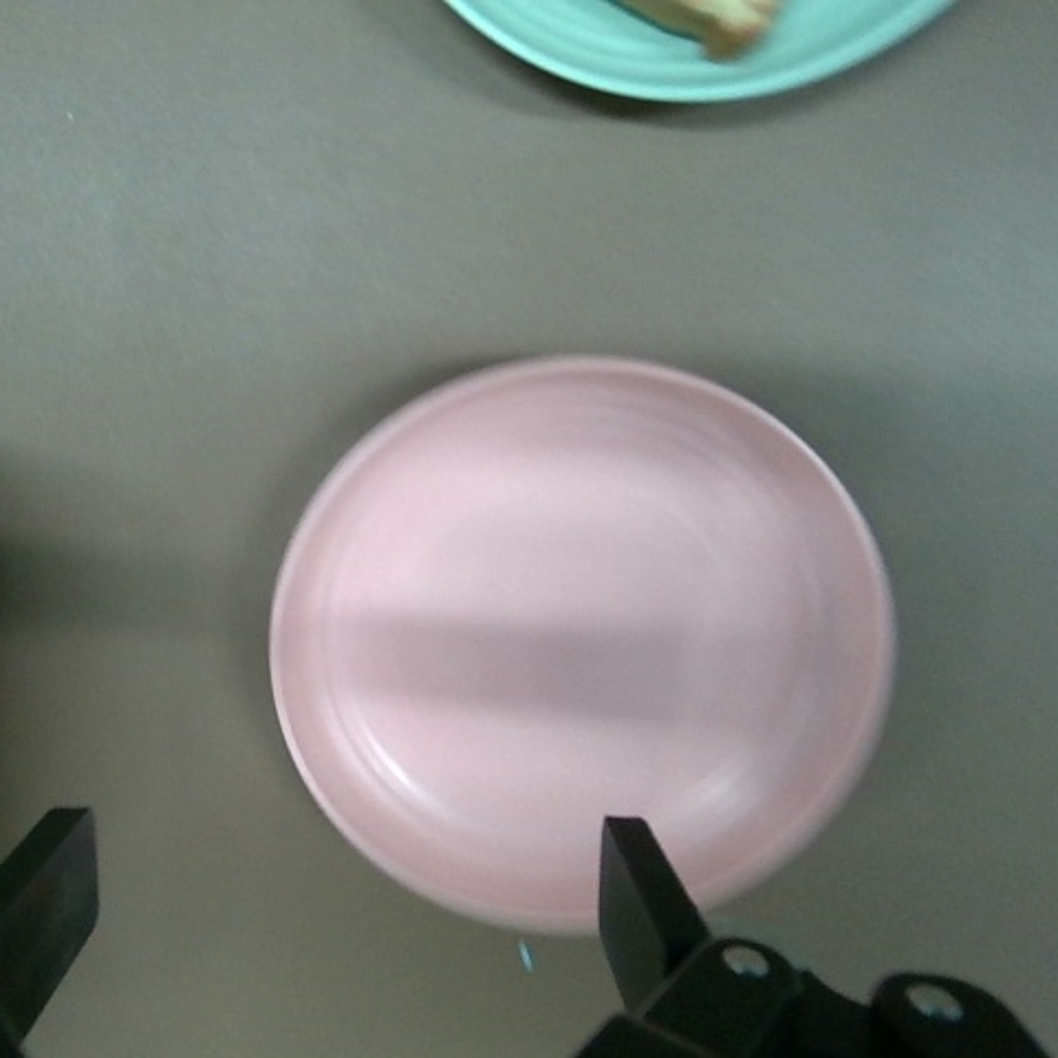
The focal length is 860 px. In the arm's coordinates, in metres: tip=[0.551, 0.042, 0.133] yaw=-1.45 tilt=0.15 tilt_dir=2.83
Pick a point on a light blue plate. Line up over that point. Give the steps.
Light blue plate: pixel (589, 42)
Spot straight below the gripper: (398, 628)
Gap right in the image ~ 0.059 m
Gap up in the image ~ 0.178 m
Image right, in the arm's axes = (cos(yaw), sin(yaw)) = (cos(-1.45), sin(-1.45)) = (0.121, -0.993)
Image up, in the arm's axes = (-sin(yaw), cos(yaw)) = (0.993, 0.121)
Move = gap right * image right + gap up * image up = 0.059 * (0.121, -0.993) + 0.178 * (0.993, 0.121) = (0.184, -0.037) m
Goal = tip + move = (0.551, 0.042) + (0.184, -0.037) = (0.735, 0.005) m
Distance to move = sqrt(0.184**2 + (-0.037)**2) = 0.188 m
Lined up before the move (within 0.02 m)? 0.188 >= 0.02, so no
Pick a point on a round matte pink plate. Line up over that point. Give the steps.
Round matte pink plate: pixel (580, 594)
Spot straight below the gripper: (398, 628)
Gap right in the image ~ 0.062 m
Gap up in the image ~ 0.013 m
Image right, in the arm's axes = (cos(yaw), sin(yaw)) = (cos(-1.45), sin(-1.45)) = (0.121, -0.993)
Image up, in the arm's axes = (-sin(yaw), cos(yaw)) = (0.993, 0.121)
Move = gap right * image right + gap up * image up = 0.062 * (0.121, -0.993) + 0.013 * (0.993, 0.121) = (0.020, -0.060) m
Goal = tip + move = (0.551, 0.042) + (0.020, -0.060) = (0.571, -0.018) m
Distance to move = sqrt(0.020**2 + (-0.060)**2) = 0.063 m
Lined up before the move (within 0.02 m)? 0.063 >= 0.02, so no
